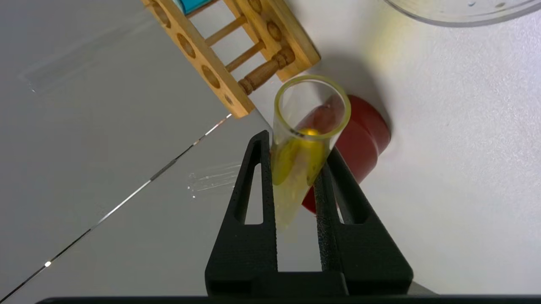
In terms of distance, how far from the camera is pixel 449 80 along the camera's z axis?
16.6cm

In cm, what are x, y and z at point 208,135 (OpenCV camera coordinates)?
(-9.3, -2.2, 42.6)

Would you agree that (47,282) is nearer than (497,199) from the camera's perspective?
No

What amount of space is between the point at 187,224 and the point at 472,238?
0.360 metres

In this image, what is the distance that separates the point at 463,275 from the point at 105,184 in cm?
47.0

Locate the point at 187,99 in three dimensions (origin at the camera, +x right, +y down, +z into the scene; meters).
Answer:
(-0.122, -0.076, 0.412)

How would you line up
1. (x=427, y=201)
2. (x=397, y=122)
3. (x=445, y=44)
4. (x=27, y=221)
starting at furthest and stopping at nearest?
1. (x=27, y=221)
2. (x=427, y=201)
3. (x=397, y=122)
4. (x=445, y=44)

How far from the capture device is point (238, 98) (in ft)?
0.700

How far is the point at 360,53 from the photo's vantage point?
0.205 metres

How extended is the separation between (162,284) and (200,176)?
174 millimetres

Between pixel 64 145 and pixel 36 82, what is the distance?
0.087m

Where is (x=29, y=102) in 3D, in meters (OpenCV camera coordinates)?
(-0.309, -0.061, 0.350)

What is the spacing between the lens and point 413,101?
19.8 centimetres

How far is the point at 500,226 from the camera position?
0.216 meters

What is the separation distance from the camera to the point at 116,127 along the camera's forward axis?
383mm

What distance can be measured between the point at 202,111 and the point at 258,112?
0.091m

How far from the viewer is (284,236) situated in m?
0.479

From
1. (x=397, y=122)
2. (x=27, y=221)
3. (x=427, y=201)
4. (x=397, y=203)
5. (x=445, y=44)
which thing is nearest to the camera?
(x=445, y=44)

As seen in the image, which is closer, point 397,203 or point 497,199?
point 497,199

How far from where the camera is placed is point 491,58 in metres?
0.141

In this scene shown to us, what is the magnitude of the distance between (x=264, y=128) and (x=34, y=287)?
1.273ft

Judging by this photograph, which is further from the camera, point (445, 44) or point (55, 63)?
point (55, 63)

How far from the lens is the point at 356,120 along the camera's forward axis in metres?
0.225
